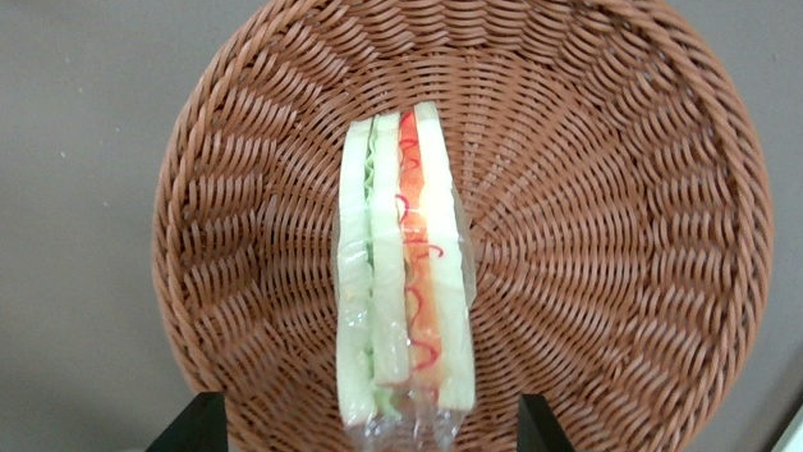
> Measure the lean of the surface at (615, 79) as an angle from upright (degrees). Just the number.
28
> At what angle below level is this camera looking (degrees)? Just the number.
83
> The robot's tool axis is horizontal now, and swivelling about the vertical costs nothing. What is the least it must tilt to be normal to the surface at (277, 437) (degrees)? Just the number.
34
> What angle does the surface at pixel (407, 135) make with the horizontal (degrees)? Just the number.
44
